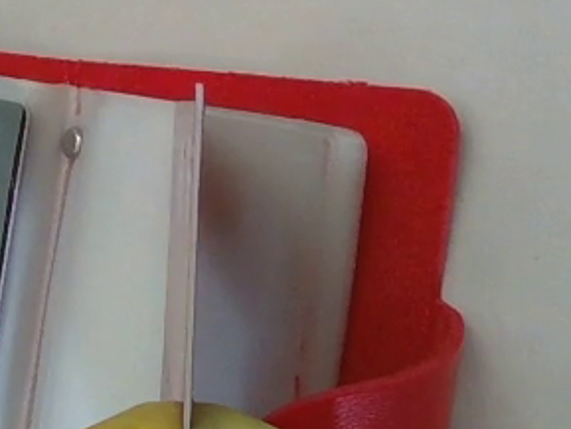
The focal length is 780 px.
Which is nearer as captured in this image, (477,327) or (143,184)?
(477,327)

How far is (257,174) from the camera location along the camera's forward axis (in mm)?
122

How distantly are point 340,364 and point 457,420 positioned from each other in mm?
18

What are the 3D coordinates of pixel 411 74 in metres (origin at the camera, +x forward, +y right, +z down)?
(0.118, 0.019, -0.021)

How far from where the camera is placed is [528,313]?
0.354ft

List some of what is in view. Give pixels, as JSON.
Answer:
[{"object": "thin pale leaf", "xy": [188, 265]}]

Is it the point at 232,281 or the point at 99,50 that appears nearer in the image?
the point at 232,281

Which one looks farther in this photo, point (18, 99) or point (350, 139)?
point (18, 99)

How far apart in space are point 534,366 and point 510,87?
1.46 inches

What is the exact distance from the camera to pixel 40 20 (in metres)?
0.170

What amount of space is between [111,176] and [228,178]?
33mm

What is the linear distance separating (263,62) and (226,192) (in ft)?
0.082

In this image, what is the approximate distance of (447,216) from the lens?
11.3 centimetres

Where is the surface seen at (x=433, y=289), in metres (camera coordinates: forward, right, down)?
(0.114, 0.020, 0.010)

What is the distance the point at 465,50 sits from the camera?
4.48 inches

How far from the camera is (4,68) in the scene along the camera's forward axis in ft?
0.573

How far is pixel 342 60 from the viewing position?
12.5cm

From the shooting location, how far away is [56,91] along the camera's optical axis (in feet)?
0.506
